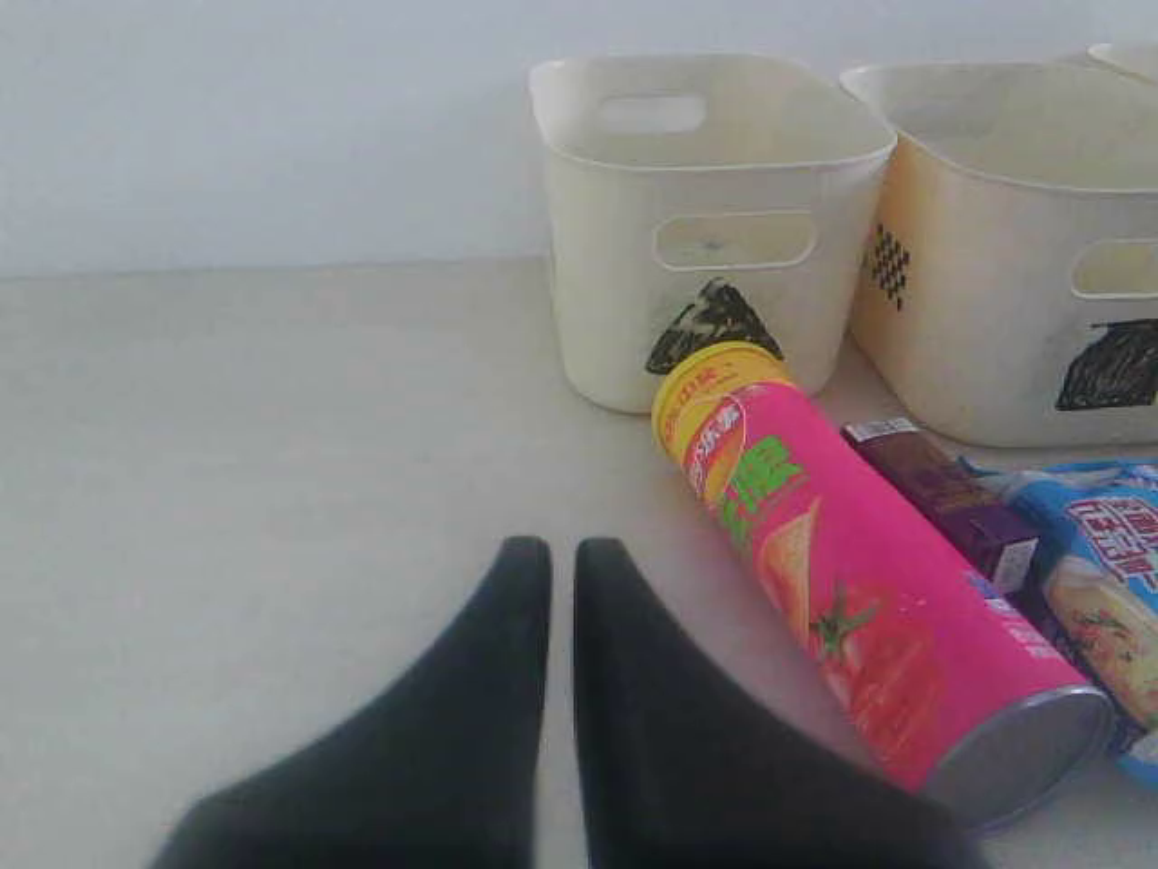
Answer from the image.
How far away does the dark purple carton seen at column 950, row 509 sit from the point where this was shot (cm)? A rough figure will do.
33 cm.
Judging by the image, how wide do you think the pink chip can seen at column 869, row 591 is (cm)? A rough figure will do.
6 cm.
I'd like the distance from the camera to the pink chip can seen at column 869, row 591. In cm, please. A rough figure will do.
30 cm.
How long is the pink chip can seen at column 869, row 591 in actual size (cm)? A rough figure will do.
22 cm.
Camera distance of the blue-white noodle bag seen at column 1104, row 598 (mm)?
303 mm.
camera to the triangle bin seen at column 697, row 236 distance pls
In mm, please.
470 mm.
